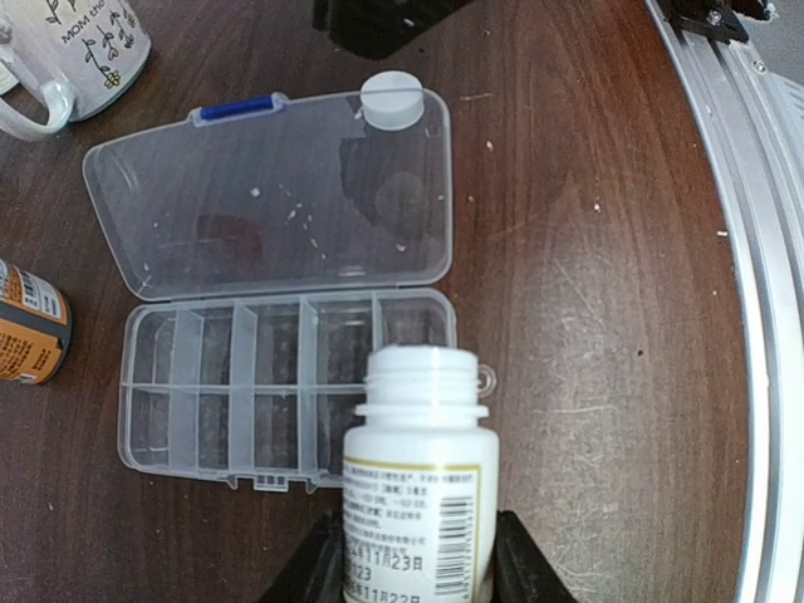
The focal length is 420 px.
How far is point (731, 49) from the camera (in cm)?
20.1
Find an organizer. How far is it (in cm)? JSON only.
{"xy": [280, 226], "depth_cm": 13.9}
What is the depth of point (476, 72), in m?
0.193
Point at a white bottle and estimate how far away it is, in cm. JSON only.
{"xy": [420, 464], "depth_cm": 7.3}
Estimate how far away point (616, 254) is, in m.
0.161
